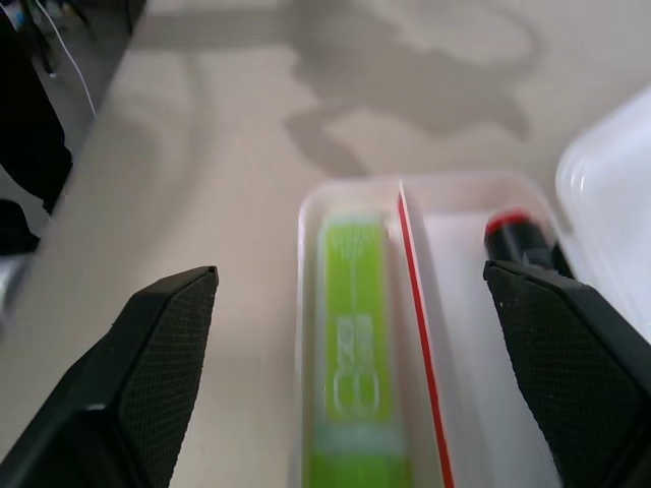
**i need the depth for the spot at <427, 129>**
21.8 cm.

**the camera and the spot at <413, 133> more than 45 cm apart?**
No.

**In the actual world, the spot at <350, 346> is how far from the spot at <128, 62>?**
27.7 cm.

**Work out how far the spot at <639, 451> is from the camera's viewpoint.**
5.6 cm.

